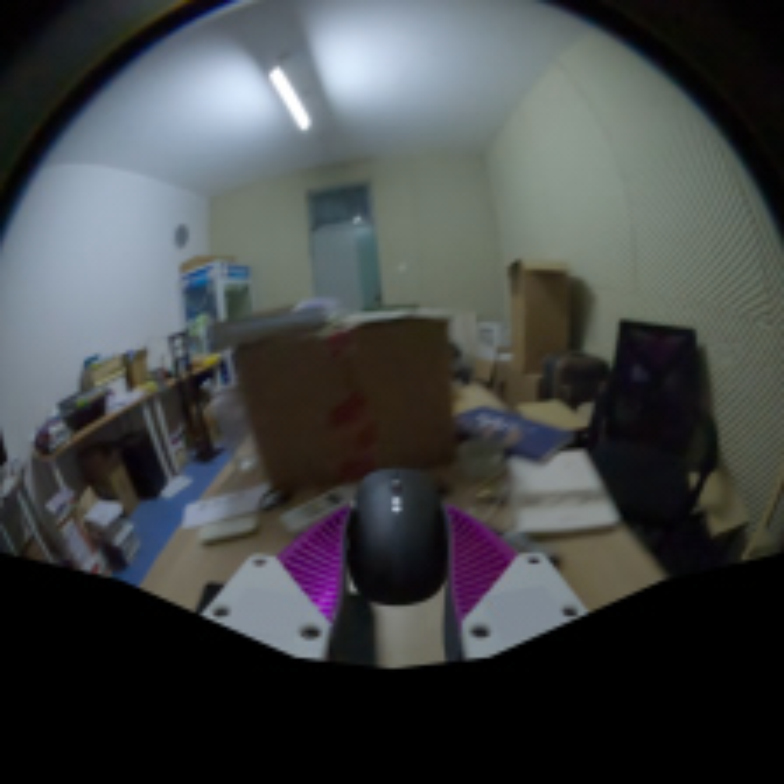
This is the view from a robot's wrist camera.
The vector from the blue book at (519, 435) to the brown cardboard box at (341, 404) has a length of 40.2 cm.
